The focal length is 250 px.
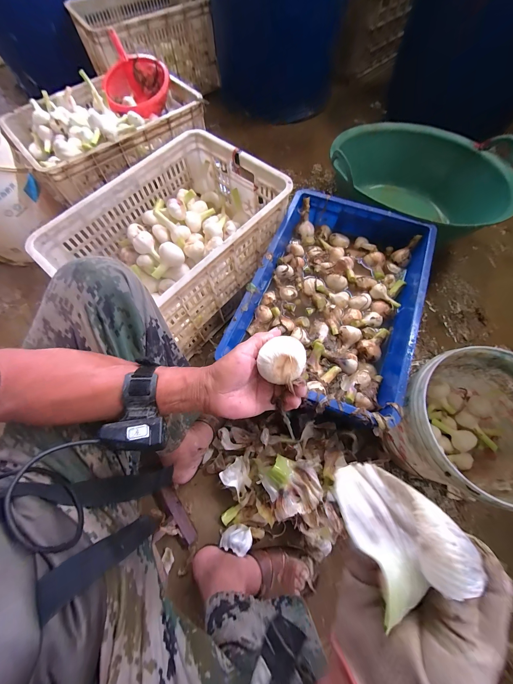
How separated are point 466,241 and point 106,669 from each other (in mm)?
1248

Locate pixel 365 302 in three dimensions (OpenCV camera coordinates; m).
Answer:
(0.260, -0.095, 0.601)

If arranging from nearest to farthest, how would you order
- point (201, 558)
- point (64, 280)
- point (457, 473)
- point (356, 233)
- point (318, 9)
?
point (64, 280)
point (457, 473)
point (201, 558)
point (356, 233)
point (318, 9)

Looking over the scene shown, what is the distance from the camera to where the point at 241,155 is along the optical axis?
2.078 feet

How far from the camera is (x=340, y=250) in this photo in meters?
0.663

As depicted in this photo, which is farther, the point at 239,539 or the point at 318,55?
the point at 318,55

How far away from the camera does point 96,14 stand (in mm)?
1221

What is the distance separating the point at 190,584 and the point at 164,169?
1.002 meters

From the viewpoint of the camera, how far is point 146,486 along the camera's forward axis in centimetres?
36.0

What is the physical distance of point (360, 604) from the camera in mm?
179

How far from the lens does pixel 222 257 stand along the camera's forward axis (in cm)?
54.5

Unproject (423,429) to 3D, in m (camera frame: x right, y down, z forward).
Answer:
(0.279, 0.147, 0.421)

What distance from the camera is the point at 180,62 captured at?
1234 millimetres

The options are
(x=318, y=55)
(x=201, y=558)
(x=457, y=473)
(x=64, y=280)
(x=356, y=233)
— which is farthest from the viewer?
(x=318, y=55)

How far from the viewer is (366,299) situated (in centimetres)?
60.2

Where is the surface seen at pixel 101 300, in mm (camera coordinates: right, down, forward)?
(-195, -52, 316)

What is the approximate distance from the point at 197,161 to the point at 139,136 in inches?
7.12

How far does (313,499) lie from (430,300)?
684 mm

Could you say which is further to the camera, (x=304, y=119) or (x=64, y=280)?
(x=304, y=119)

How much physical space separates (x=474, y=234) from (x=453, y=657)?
109.6 centimetres

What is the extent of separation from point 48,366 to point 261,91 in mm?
1644

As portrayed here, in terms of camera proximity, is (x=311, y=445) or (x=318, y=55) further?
(x=318, y=55)

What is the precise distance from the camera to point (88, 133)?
720mm
